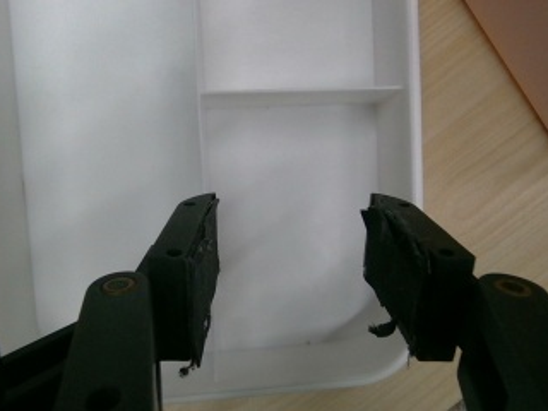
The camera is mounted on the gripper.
[request] What's the range from the camera to the empty tray at 105,129? Give it in millimetres. A rough figure will do. Use a full sentence.
[reply] The distance between the lens and the empty tray at 105,129 is 149 mm.
[request] For my depth test, please say which of the surface at 0,146 and the surface at 238,355 is the farther object. Use a full sentence.
[reply] Between the surface at 238,355 and the surface at 0,146, the one that lies farther from the camera is the surface at 238,355.
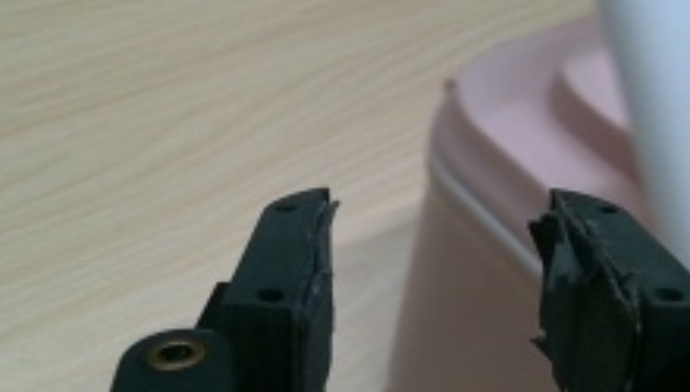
[request] What's the range from the camera to the surface at 669,29? Give it in millimetres. A rough figure will do. Use a full sentence.
[reply] The distance between the lens and the surface at 669,29 is 112 mm.
[request] For my depth test, please say which of the surface at 133,252 and the handle at 672,73 is the farther object. Use a full sentence.
[reply] Between the handle at 672,73 and the surface at 133,252, the one that lies farther from the camera is the surface at 133,252.
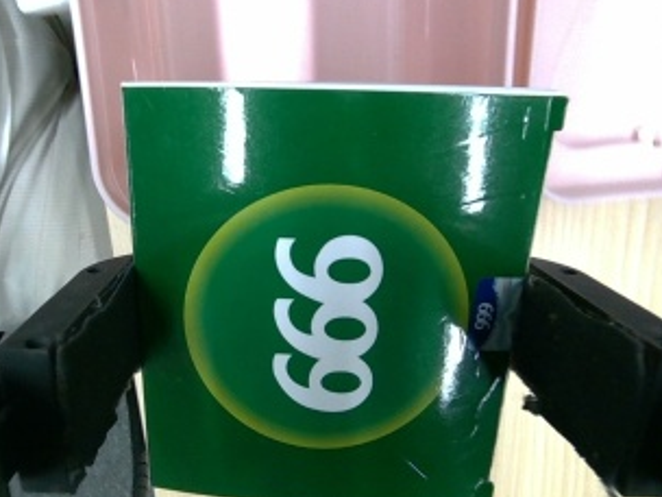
[request] What's the range from the camera to the green carton at 329,284? Give it in millimetres. A rough figure will do. Use a full sentence.
[reply] The distance between the lens and the green carton at 329,284 is 86 mm.
